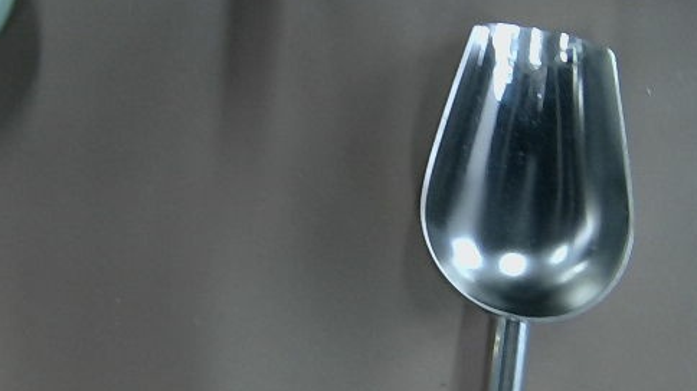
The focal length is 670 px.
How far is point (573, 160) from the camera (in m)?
0.31
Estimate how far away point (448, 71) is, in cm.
33.4
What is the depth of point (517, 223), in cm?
31.4
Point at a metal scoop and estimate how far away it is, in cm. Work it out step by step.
Pixel: (524, 194)
Opposite edges: (447, 278), (618, 278)
Apparent size = 618 - 447 = 171 px
Physical size: about 7.6 cm
Depth = focal length * physical size / apparent size = 670 * 7.6 / 171 = 29.8 cm
